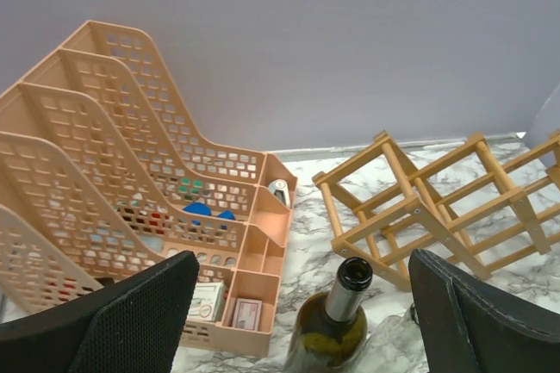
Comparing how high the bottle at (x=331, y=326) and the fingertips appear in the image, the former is lower.
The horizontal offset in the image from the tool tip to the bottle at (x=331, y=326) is 1.8 cm to the right.
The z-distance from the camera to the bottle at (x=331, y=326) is 34.9 cm.
